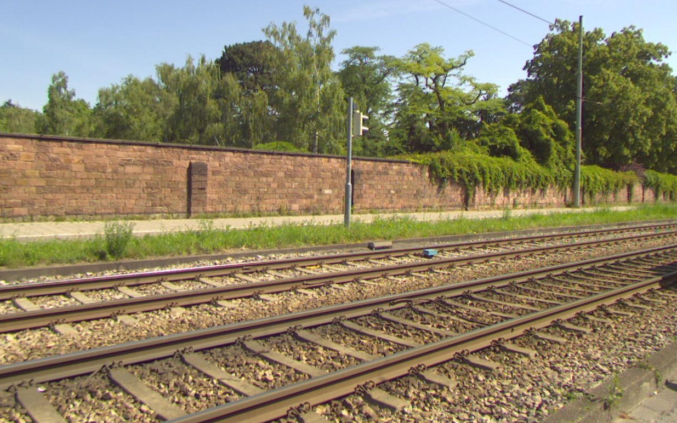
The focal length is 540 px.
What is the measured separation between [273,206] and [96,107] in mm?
56944

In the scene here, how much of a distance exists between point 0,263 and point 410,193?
17.6m

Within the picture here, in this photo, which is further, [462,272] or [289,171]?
[289,171]

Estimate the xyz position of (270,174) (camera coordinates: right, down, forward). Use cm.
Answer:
(-224, -116, 1763)

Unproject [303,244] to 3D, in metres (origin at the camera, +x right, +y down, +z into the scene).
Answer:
(-0.72, 0.65, 11.07)

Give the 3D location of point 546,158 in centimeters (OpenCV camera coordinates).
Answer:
(1188, -295, 3268)

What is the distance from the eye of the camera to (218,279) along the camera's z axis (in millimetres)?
8179

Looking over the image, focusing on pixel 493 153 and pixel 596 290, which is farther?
pixel 493 153

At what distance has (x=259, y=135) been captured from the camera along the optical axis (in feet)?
145

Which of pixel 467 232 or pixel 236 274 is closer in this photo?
pixel 236 274

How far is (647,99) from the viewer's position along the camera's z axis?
49646 millimetres

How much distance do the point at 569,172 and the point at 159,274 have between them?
3169 centimetres

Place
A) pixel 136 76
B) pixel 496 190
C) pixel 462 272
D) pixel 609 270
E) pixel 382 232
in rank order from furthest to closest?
pixel 136 76 > pixel 496 190 > pixel 382 232 > pixel 609 270 > pixel 462 272

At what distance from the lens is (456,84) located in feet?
153

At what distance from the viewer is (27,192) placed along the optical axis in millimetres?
12369

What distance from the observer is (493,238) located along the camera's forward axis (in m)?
14.5

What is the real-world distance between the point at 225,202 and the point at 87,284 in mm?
9489

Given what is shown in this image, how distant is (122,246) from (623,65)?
53472 mm

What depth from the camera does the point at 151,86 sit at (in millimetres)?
62121

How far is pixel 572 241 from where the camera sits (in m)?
16.3

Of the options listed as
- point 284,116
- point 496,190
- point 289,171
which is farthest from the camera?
point 284,116

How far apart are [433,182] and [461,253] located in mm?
12113

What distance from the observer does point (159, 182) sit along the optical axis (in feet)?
48.6
